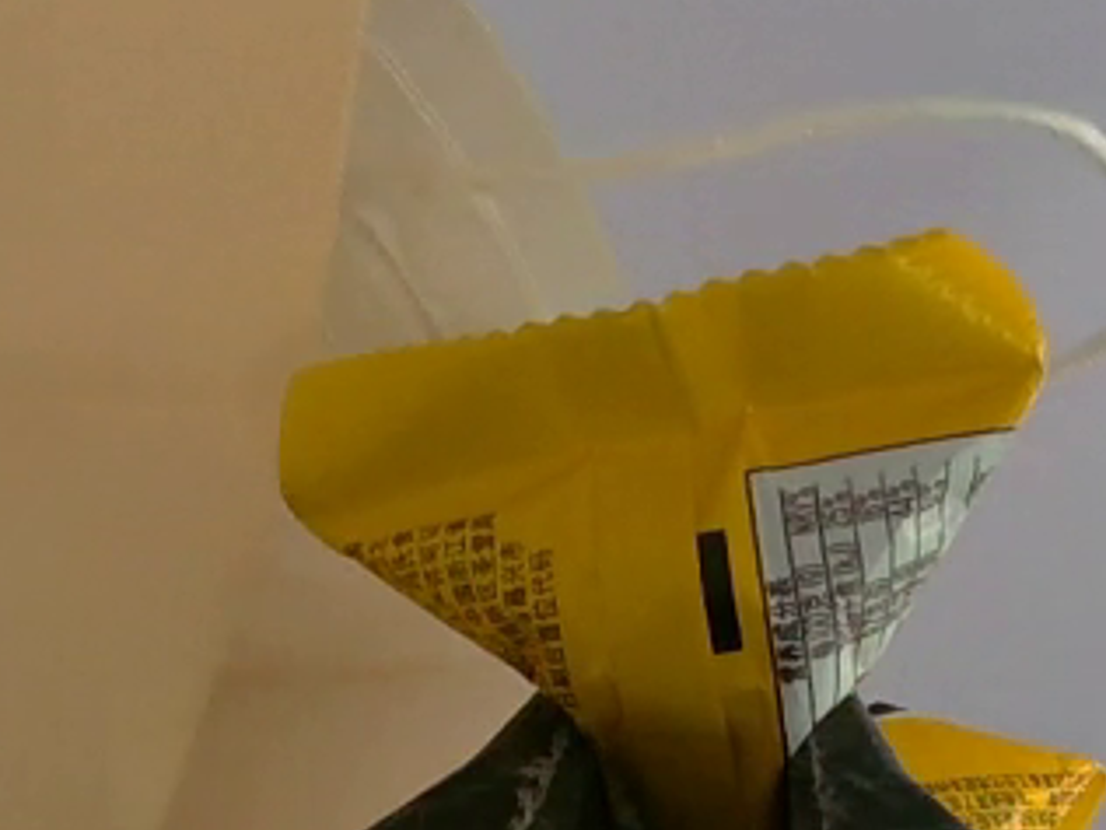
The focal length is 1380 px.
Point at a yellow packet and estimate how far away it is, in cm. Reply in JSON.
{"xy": [687, 502], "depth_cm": 11.4}
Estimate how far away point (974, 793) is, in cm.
17.1
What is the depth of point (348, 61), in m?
0.14
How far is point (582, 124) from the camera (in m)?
0.59
